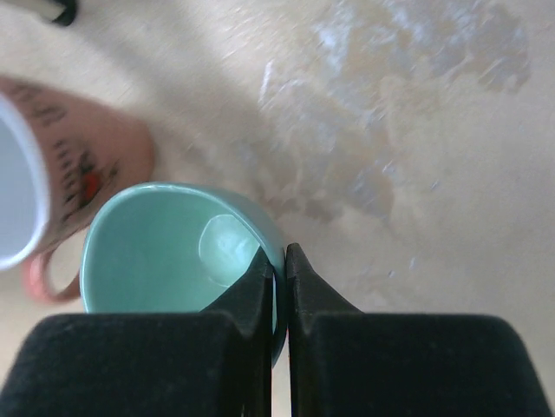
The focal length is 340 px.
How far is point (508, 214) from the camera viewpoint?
170 mm

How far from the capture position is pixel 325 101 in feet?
0.56

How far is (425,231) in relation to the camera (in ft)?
0.59

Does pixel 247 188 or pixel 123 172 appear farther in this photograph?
pixel 247 188

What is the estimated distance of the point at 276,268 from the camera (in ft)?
0.38

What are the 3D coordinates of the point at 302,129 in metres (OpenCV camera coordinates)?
(0.010, -0.043, 0.176)

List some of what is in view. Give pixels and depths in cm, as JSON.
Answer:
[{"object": "salmon mug", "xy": [105, 156], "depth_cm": 13.9}, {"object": "teal mug", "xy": [165, 248], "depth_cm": 16.4}]

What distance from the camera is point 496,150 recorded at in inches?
6.42

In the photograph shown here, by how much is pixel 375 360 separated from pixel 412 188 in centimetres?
15.6

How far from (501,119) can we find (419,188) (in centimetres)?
4.8

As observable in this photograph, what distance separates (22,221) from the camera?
0.390ft

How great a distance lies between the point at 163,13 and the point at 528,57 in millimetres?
176

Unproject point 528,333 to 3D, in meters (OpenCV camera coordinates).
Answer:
(0.135, 0.066, 0.184)

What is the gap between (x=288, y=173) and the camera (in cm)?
18.4

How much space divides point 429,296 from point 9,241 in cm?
19.7

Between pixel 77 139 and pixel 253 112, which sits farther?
pixel 253 112

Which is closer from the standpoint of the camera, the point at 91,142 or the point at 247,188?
the point at 91,142

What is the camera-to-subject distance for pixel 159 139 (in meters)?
0.19
